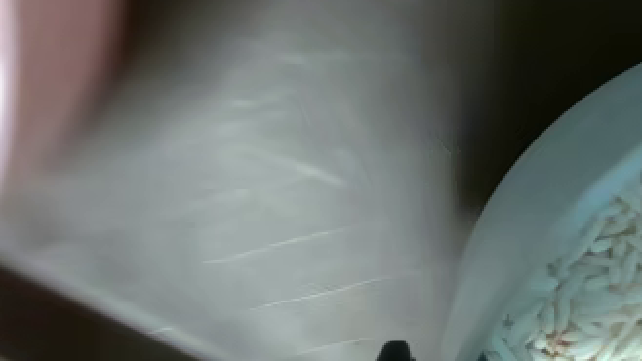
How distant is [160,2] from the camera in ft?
0.364

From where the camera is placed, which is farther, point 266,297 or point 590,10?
point 266,297

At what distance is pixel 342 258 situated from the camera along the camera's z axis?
121 millimetres

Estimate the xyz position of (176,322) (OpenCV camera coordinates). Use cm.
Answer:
(-2.8, 2.9, 13.4)

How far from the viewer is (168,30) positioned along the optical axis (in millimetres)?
112

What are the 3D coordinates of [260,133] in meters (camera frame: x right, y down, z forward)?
(-0.010, -0.008, 0.115)

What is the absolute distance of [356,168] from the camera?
11.3 centimetres

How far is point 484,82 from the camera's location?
10.4cm

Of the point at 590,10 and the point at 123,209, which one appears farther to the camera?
the point at 123,209

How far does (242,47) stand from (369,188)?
0.033m

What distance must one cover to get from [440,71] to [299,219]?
0.124ft

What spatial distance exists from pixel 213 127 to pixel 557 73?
6.1cm

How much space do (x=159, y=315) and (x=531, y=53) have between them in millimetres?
89

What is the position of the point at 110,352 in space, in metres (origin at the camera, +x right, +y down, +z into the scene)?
(-0.043, 0.036, 0.140)

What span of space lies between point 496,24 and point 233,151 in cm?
5.1

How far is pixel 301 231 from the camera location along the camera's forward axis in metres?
0.120

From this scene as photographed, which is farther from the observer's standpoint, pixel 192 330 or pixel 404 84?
pixel 192 330

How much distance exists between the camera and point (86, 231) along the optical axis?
0.129 metres

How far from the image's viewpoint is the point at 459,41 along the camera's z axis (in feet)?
0.337

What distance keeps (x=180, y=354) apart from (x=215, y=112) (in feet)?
0.175

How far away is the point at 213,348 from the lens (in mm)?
135
